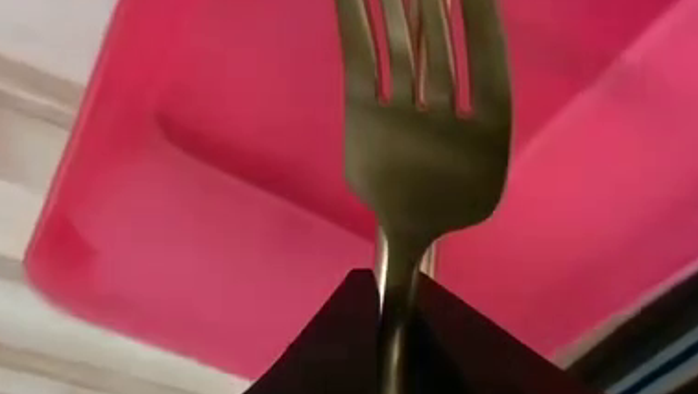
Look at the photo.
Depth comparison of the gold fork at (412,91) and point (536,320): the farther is point (536,320).
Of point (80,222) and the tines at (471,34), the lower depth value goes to the tines at (471,34).
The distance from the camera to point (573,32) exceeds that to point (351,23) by 7.6 centimeters.
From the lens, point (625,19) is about 16.6 centimeters away.
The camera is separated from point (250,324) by 19.0 centimeters.
